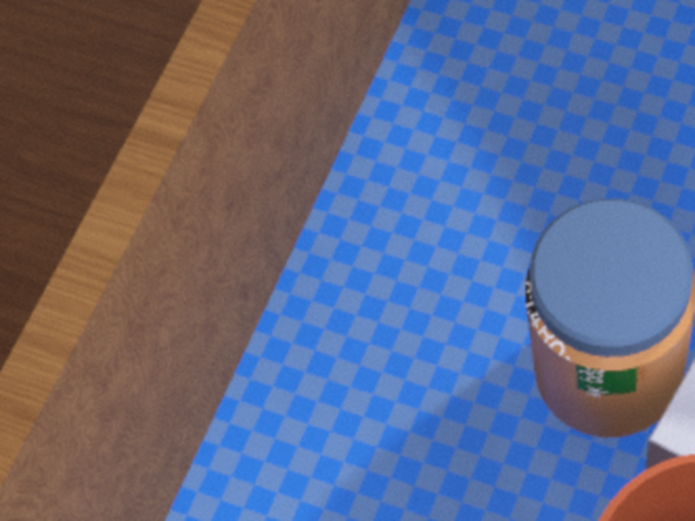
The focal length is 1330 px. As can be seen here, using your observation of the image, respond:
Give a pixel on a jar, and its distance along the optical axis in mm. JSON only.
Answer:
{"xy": [610, 314], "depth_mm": 488}

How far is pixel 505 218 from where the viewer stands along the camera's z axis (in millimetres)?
637

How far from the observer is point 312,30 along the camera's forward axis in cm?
59.4

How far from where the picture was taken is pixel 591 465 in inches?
22.73

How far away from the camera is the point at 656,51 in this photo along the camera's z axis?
2.175 ft

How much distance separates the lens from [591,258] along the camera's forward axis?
499mm

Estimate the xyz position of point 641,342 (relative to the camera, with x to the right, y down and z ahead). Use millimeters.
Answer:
(109, 30, 484)

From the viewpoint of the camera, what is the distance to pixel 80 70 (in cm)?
166.7

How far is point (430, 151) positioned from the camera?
2.164ft

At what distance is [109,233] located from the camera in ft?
1.640
